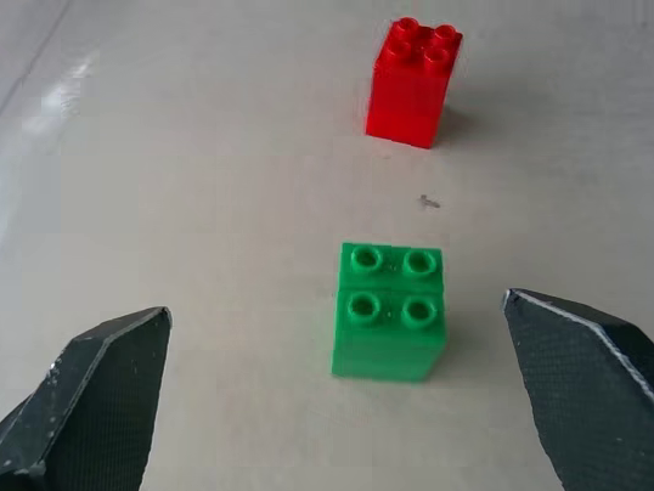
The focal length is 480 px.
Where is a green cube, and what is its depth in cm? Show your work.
Position in the image: (389, 312)
Opposite edges: (335, 309), (443, 316)
Size in pixels = sqrt((443 - 335)^2 + (316 - 309)^2) = 108 px
Physical size ≈ 3.1 cm
Distance from the camera = focal length * physical size / size in pixels = 480 * 3.1 / 108 = 13.8 cm
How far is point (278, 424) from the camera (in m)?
0.160
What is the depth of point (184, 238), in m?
0.197
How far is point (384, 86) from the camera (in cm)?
19.6
